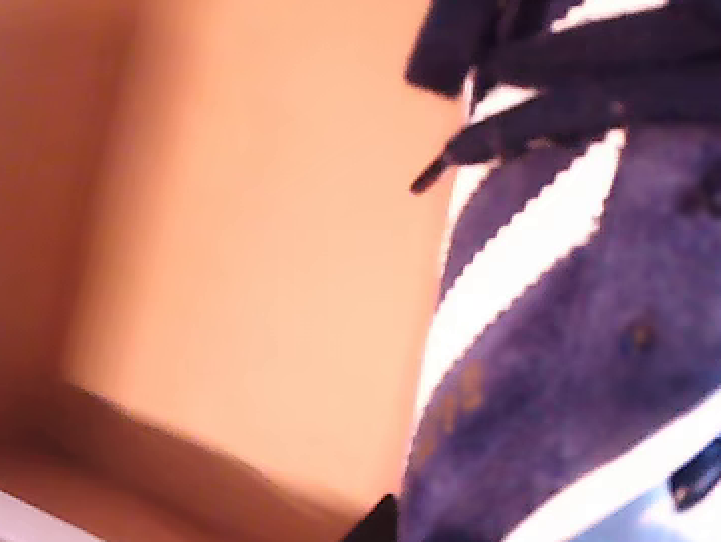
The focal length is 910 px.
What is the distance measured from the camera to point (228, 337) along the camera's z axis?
0.364 m

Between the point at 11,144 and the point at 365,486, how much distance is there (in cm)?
19.2

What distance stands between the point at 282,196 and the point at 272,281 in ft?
0.110

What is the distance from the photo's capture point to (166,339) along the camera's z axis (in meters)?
0.378

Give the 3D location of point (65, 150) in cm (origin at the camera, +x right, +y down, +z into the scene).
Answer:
(-12.0, -4.9, 38.7)

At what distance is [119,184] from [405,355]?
0.158 m

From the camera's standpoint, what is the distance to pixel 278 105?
14.50 inches

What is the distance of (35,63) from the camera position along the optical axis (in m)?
0.370

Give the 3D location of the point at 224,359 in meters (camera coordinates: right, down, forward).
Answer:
(-0.054, 0.035, 0.363)

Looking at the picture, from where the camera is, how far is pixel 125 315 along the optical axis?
390mm

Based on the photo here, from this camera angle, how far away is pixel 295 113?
364 mm

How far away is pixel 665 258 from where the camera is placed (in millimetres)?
79

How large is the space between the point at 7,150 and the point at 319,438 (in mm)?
166

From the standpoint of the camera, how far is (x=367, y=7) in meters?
0.355

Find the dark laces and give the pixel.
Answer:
(717, 65)
